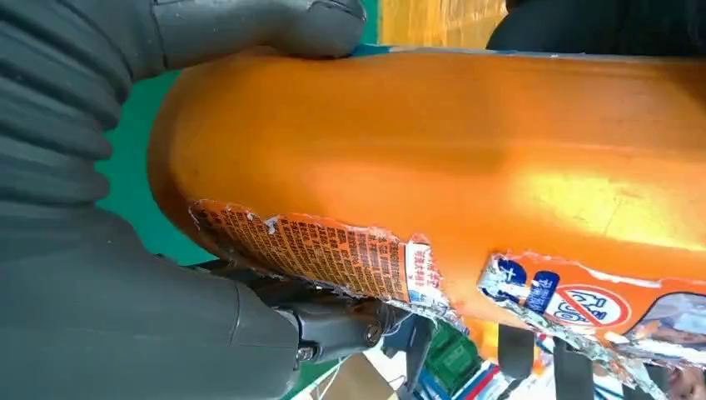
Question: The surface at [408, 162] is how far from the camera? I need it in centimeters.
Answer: 8.9

